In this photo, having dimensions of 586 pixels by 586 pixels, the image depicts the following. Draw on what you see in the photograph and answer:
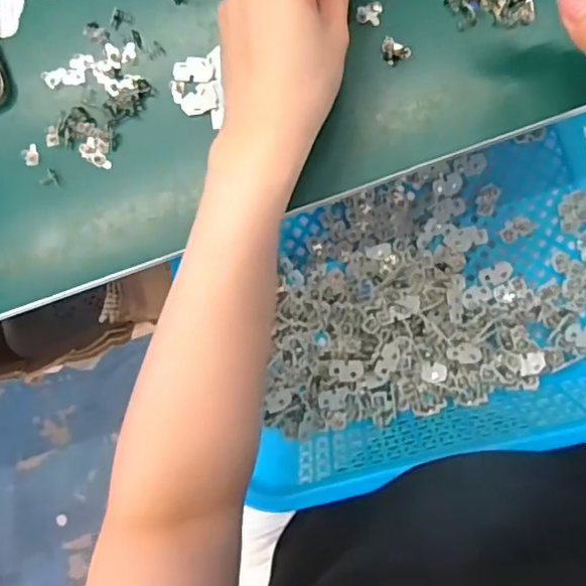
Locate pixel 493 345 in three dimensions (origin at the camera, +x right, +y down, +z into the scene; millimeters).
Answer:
(157, 38, 474)

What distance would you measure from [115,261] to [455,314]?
0.856 ft

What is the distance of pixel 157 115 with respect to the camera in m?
0.36

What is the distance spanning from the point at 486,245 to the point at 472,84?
0.17 meters

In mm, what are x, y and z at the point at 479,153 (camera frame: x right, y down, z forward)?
(154, -116, 472)

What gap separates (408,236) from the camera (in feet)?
1.56

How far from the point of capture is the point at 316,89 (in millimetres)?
287

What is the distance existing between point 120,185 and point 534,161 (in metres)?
0.33

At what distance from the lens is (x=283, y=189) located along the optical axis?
0.983 feet

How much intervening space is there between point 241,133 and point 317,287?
212mm

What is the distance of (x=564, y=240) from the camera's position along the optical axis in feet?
1.55

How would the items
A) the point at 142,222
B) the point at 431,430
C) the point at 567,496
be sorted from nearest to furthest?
the point at 567,496 → the point at 142,222 → the point at 431,430

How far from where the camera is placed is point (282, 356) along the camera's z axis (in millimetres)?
490

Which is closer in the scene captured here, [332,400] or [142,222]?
[142,222]

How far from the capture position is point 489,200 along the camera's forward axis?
18.59 inches

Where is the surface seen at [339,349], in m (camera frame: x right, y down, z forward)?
(0.037, 0.042, 0.484)

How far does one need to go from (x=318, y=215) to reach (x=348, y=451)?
18.1 centimetres

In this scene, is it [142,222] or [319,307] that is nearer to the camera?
[142,222]

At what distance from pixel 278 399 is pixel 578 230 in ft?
0.90

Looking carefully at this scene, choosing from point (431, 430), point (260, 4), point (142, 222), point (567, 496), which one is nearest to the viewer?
point (260, 4)

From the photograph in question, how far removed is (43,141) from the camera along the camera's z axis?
37.3 centimetres

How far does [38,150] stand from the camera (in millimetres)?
375

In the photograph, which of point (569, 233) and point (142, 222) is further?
point (569, 233)
